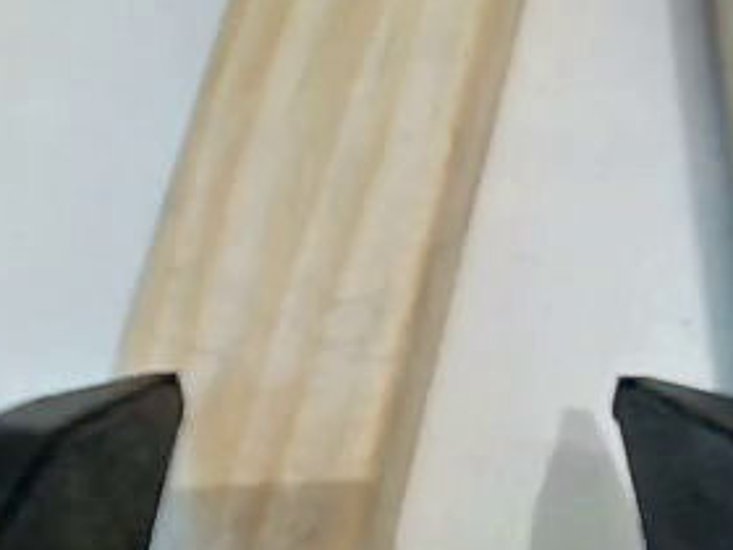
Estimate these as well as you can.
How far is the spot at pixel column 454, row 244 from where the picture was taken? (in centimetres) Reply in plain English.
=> The spot at pixel column 454, row 244 is at a depth of 12.0 cm.
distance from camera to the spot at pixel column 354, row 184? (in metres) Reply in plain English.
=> The camera sees the spot at pixel column 354, row 184 at a depth of 0.115 m.
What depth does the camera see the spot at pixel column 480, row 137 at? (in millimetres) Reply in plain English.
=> The depth of the spot at pixel column 480, row 137 is 124 mm.
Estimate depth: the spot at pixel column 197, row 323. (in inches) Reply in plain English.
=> Measured from the camera, the spot at pixel column 197, row 323 is 4.5 in away.
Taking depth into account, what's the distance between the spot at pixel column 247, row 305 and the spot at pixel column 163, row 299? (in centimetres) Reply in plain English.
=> Between the spot at pixel column 247, row 305 and the spot at pixel column 163, row 299, the distance is 1.3 cm.
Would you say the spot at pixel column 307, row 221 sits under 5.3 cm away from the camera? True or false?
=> False
